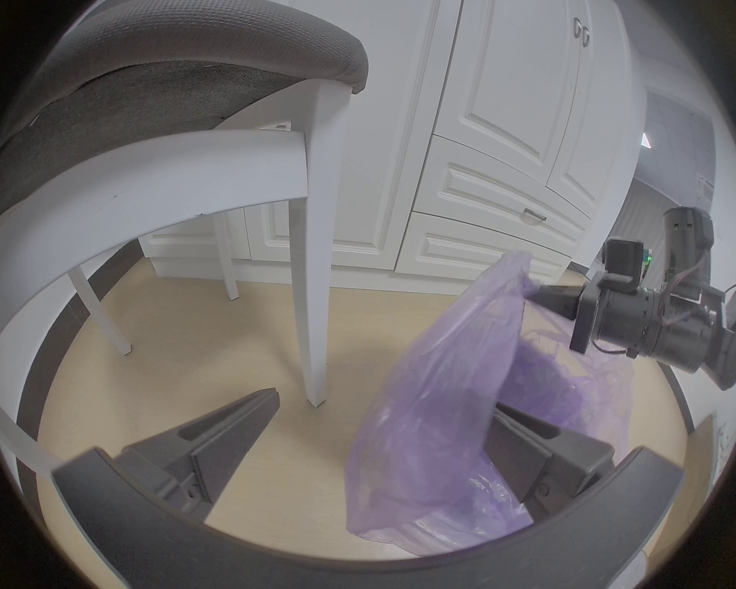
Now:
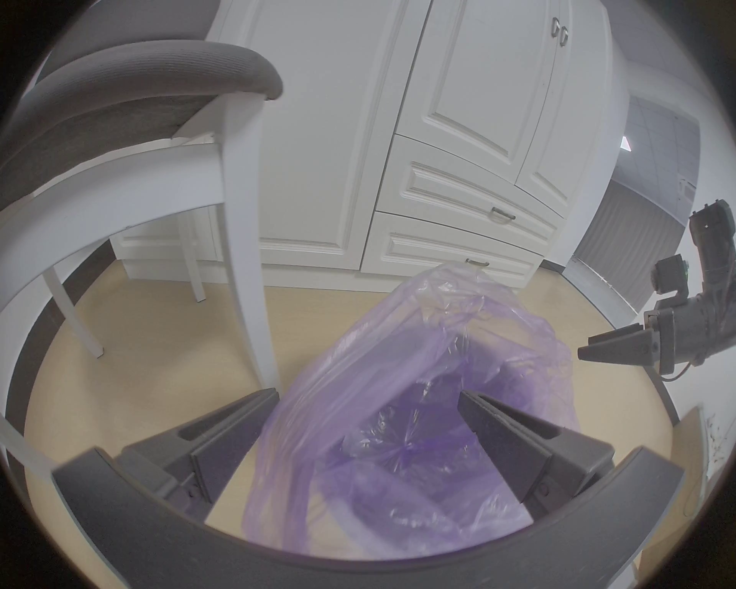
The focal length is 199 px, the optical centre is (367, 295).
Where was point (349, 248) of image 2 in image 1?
[385, 248]
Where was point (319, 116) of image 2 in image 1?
[359, 116]
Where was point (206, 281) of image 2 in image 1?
[239, 279]
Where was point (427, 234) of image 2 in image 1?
[462, 235]
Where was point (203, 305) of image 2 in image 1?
[236, 303]
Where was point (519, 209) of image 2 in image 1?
[550, 211]
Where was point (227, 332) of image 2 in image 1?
[262, 330]
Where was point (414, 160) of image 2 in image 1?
[451, 160]
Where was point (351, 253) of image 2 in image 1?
[387, 253]
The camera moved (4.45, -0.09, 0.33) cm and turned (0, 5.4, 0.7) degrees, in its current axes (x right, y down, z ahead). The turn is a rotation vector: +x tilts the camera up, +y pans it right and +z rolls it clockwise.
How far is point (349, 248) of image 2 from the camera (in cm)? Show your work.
Match in image 1: (385, 248)
Lens distortion: small
Corrected for the turn = (385, 248) rotated by (0, -5.4, -0.7) degrees = (366, 248)
Parallax in x = 366 - 349 = 17 px
Pixels from centre = 366 - 367 = -1 px
Depth = (focal length * move right - pixels from centre * move ahead) / parallax = (199 * 4.45 - (-1) * 0.33) / 17 = (885.55 - (-0.33)) / 17 = 885.88 / 17 = 52.1 cm
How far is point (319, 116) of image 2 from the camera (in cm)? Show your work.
Match in image 1: (359, 116)
Lens distortion: too large to triangulate
Depth by eye ~ 30.5 cm
